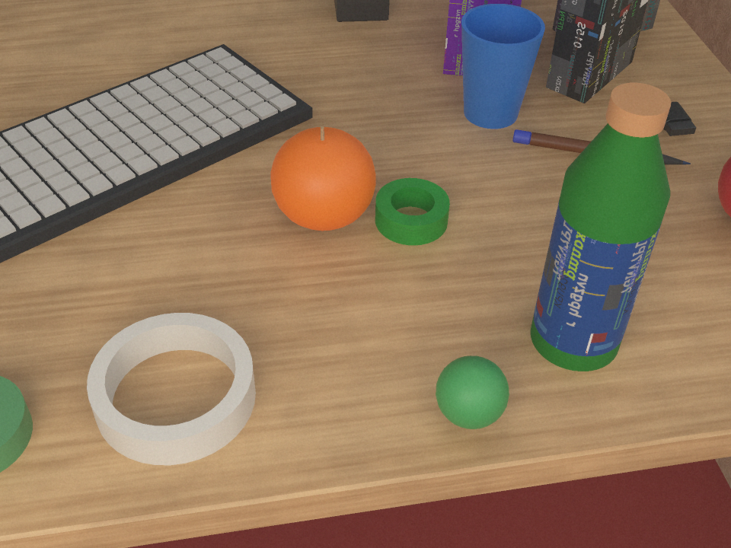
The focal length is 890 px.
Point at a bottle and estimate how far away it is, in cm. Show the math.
Position in the image: (604, 234)
Edge pixels: (557, 210), (654, 242)
Apparent size = √((654 − 557)² + (242 − 210)²) = 102 px
Real size ≈ 5.6 cm
Distance = focal length × real size / apparent size = 890 × 5.6 / 102 = 48.9 cm
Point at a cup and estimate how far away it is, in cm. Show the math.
Position in the image: (496, 62)
Edge pixels: (463, 66), (533, 66)
Apparent size = 533 − 463 = 70 px
Real size ≈ 5.5 cm
Distance = focal length × real size / apparent size = 890 × 5.5 / 70 = 69.9 cm
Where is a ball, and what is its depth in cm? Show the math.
Position in the image: (472, 392)
Edge pixels: (446, 366), (498, 418)
Apparent size = √((498 − 446)² + (418 − 366)²) = 74 px
Real size ≈ 4.2 cm
Distance = focal length × real size / apparent size = 890 × 4.2 / 74 = 50.5 cm
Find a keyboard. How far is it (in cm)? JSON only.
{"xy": [133, 142], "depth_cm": 70.0}
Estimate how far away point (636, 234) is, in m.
0.480
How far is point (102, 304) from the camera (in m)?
0.595
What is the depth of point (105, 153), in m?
0.686
